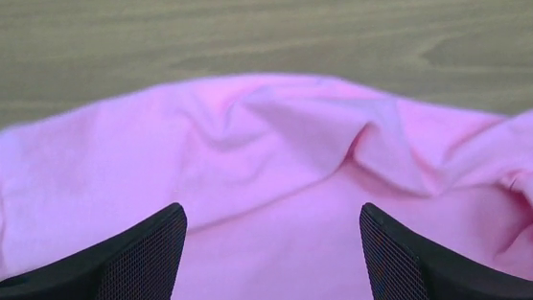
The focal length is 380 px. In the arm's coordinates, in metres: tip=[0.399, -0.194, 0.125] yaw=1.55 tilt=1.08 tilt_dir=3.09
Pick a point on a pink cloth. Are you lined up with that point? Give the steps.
Pink cloth: at (271, 160)
Where the gripper would land if lowered vertically: (268, 225)
Gap right in the image ≈ 0.002 m
Gap up in the image ≈ 0.045 m
Image right, in the arm's axes = (cos(yaw), sin(yaw)) = (cos(1.55), sin(1.55)) = (0.021, 1.000)
Image up, in the arm's axes = (-sin(yaw), cos(yaw)) = (-1.000, 0.021)
Move = gap right × image right + gap up × image up = 0.002 × (0.021, 1.000) + 0.045 × (-1.000, 0.021) = (-0.045, 0.003) m
Target = tip + move = (0.399, -0.194) + (-0.045, 0.003) = (0.354, -0.191) m
Distance to move = √((-0.045)² + 0.003²) = 0.045 m
Lined up (within 0.02 m)? 0.045 ≥ 0.02, so no
